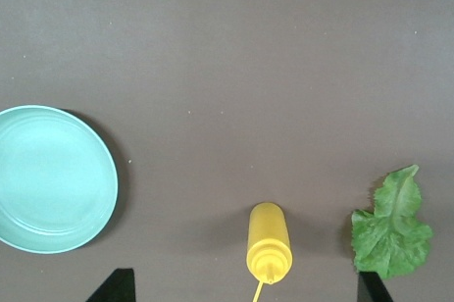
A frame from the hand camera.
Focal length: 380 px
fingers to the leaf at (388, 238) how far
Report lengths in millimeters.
412
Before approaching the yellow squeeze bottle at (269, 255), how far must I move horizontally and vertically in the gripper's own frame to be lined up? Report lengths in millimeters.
7 to the right / 81 down
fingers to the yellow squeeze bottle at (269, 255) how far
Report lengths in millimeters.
228
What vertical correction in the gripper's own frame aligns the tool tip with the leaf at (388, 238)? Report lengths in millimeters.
118 down
